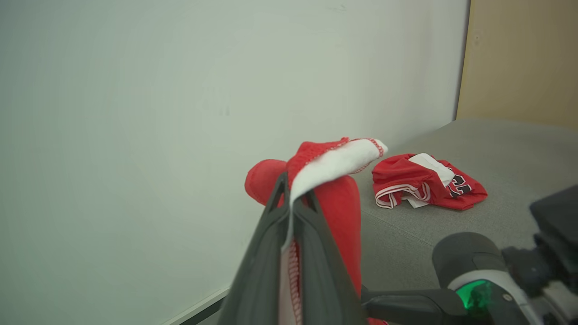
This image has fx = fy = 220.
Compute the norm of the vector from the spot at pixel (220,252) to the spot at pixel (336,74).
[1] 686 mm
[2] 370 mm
1
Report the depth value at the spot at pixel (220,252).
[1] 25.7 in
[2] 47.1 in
1
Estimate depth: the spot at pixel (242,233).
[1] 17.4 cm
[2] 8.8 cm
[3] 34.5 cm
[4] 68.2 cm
4
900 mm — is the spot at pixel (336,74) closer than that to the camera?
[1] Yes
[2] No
1
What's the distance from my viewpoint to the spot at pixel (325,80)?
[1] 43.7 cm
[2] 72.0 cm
2
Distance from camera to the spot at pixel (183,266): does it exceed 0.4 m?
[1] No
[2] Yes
2
